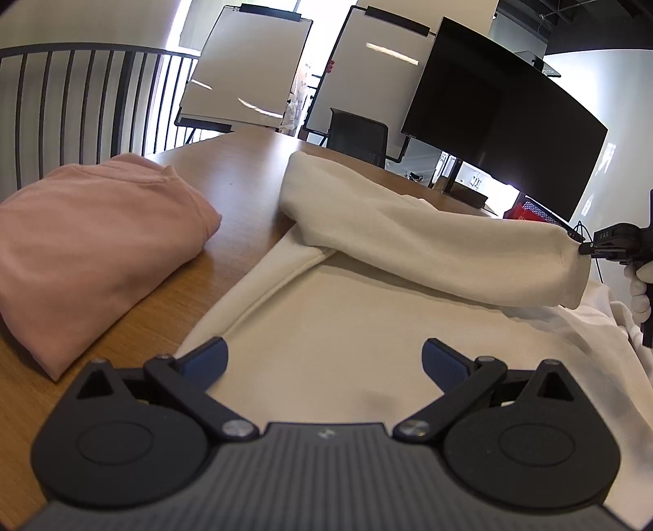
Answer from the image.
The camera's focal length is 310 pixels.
Q1. Identify whichever of pixel (531,230) and pixel (553,192) lies farther from the camera. Tell me briefly.
A1. It's pixel (553,192).

Q2. Tell me how far it is between pixel (531,230) and pixel (316,288). Tell me briefly.
A2. Somewhere around 259 millimeters.

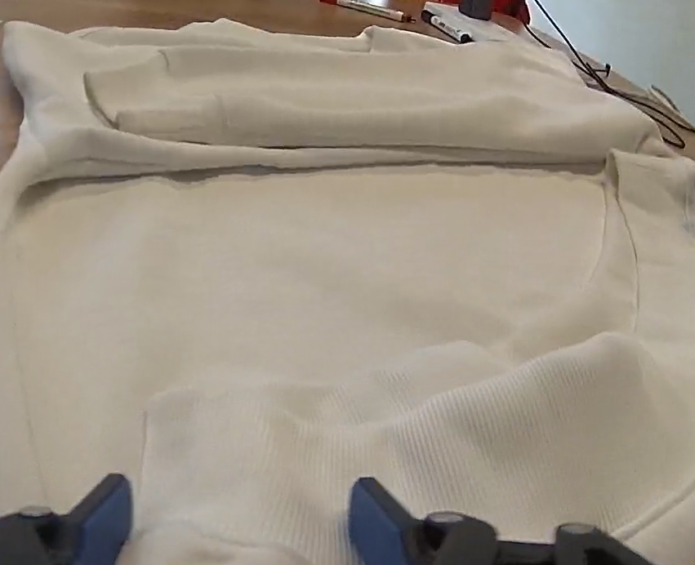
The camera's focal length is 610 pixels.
Q3. Identify whichever of pixel (101,504) and pixel (254,24) lies farther from the camera. Tell me briefly.
A3. It's pixel (254,24).

Q4. Tell me how far it is between pixel (352,275) and pixel (541,89). Tell me briefly.
A4. Somewhere around 306 millimeters.

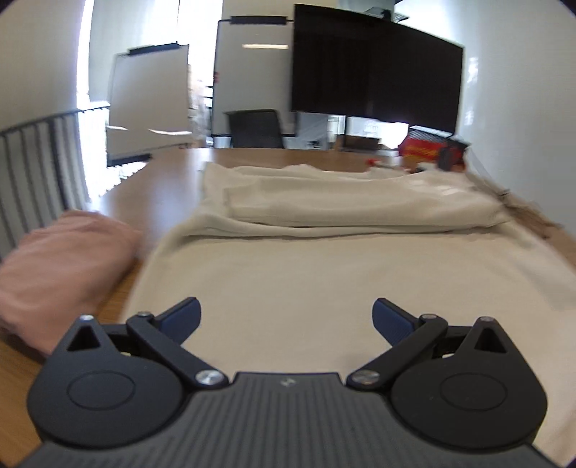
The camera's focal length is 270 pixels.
Q5. Identify whichever of pixel (234,83) and pixel (280,272) lies farther from the camera. Tell me briefly.
A5. It's pixel (234,83).

Q6. Tell me how far it is between pixel (280,272) and pixel (187,66). Tell me briefly.
A6. Somewhere around 1504 millimeters.

